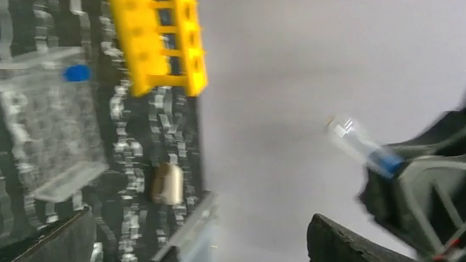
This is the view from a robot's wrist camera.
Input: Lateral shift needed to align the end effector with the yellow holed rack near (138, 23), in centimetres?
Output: 8.0 centimetres left
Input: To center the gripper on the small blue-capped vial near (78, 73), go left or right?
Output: left
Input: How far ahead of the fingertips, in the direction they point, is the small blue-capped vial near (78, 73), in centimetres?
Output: 15.8 centimetres
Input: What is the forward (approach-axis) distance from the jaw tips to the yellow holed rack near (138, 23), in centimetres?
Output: 36.2 centimetres
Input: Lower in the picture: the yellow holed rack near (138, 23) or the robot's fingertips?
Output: the robot's fingertips
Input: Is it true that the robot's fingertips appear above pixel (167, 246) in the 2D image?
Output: yes
